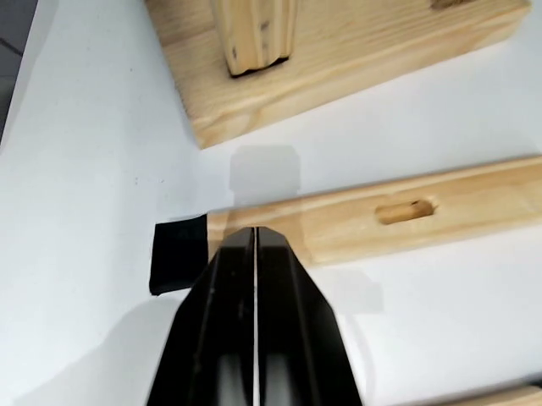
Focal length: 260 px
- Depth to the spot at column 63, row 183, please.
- ~16 cm
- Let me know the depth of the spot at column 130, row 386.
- ~13 cm
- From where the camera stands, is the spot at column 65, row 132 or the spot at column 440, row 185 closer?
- the spot at column 440, row 185
